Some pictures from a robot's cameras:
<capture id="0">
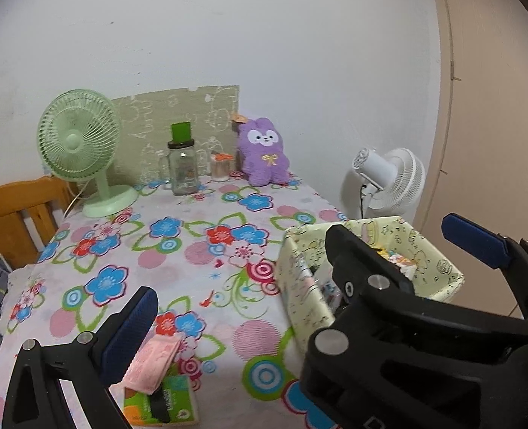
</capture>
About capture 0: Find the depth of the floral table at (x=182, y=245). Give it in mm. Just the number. 406
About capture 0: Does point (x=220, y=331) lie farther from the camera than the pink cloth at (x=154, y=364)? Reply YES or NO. YES.
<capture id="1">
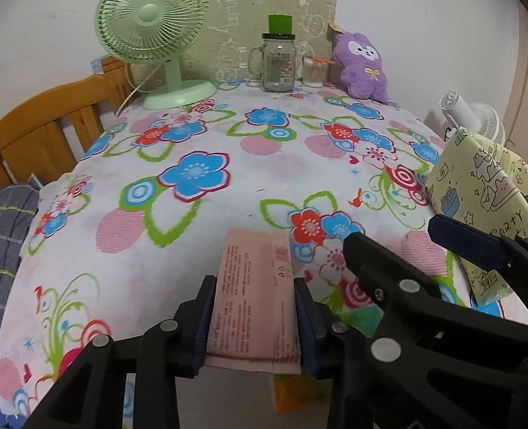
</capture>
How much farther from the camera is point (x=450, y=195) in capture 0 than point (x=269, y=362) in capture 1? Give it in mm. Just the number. 856
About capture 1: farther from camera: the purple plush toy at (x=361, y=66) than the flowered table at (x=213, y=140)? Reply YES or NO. YES.
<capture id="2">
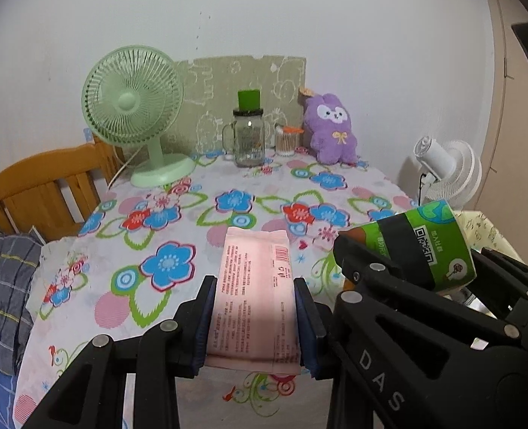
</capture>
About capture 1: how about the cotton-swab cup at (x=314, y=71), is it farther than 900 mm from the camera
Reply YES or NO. NO.
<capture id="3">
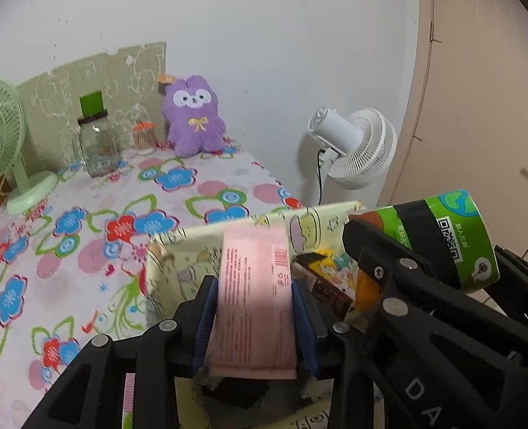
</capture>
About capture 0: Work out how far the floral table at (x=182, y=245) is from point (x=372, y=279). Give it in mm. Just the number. 388
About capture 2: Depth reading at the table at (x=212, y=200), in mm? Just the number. 446
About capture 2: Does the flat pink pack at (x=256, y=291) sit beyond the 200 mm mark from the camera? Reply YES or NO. NO.
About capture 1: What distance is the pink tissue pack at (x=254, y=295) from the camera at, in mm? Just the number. 104
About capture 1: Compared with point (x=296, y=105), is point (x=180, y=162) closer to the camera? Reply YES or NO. YES.
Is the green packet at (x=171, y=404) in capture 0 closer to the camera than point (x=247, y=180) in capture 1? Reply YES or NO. YES.
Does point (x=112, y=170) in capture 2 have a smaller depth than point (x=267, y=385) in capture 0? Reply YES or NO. NO.
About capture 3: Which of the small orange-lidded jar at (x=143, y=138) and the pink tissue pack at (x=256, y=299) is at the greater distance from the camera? small orange-lidded jar
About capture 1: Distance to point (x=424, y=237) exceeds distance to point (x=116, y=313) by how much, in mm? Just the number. 57
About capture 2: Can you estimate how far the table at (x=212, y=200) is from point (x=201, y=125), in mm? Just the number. 303
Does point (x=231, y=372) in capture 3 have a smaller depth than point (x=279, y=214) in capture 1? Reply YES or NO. YES.
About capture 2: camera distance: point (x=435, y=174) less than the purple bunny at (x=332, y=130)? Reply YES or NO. NO.
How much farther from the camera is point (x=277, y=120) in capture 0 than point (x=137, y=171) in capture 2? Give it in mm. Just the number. 205
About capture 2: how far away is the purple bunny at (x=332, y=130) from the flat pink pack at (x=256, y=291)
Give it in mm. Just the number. 560
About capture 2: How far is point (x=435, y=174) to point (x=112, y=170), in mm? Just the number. 1080
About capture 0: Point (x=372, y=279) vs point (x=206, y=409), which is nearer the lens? point (x=372, y=279)
